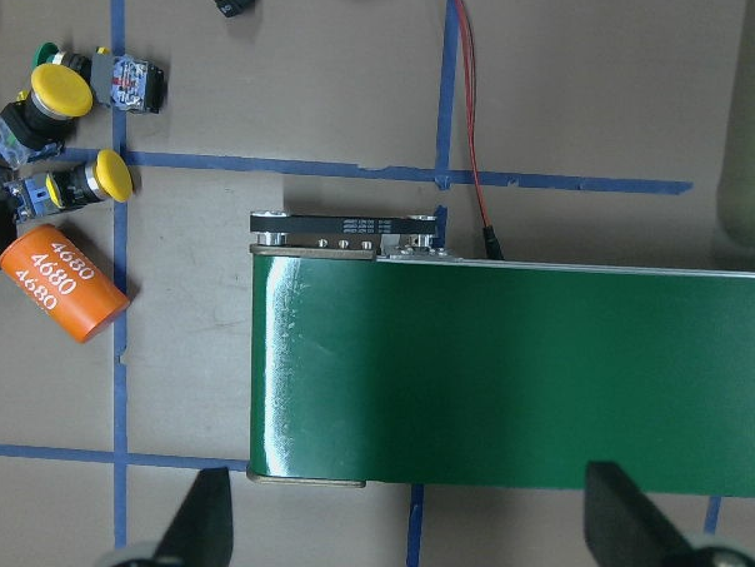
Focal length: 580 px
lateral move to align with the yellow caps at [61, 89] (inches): 8.1 left
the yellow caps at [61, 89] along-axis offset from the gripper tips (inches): 9.1
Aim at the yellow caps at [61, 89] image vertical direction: up
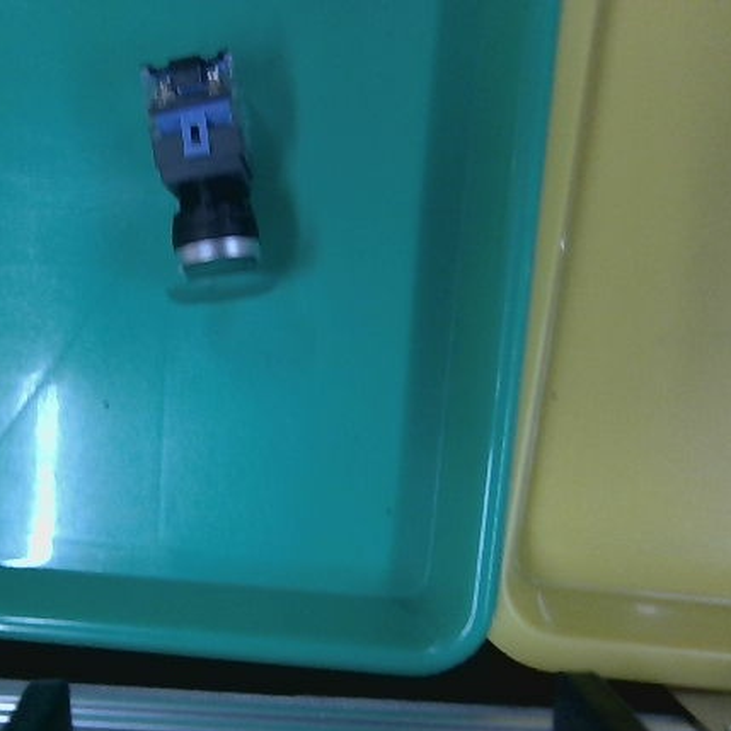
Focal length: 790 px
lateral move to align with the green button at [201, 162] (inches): 1.1 left
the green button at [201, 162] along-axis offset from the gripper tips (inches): 4.0
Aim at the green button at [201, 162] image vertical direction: up
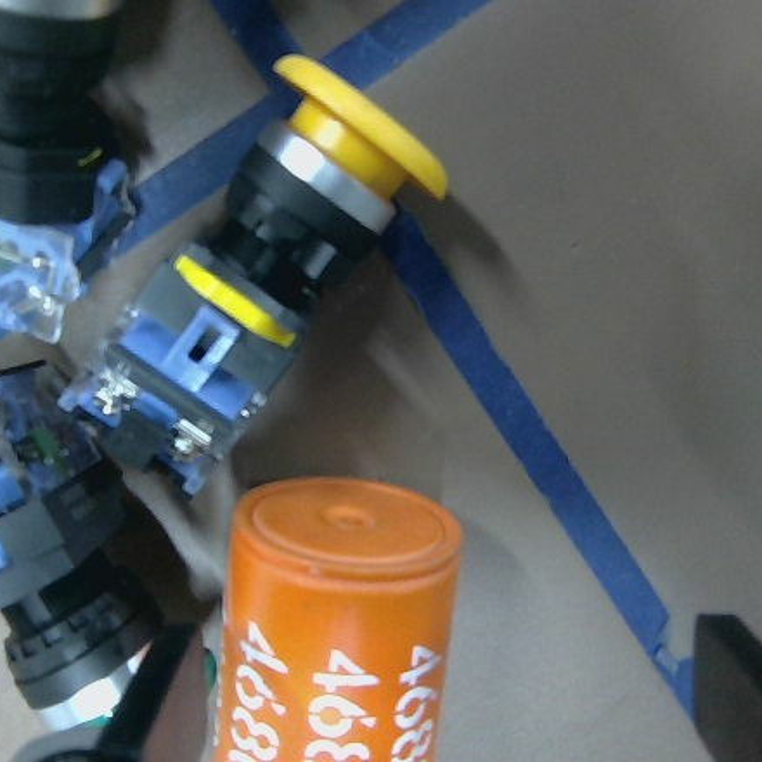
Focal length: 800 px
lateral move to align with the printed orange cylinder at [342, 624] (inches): 0.7 left
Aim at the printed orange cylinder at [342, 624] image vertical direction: up
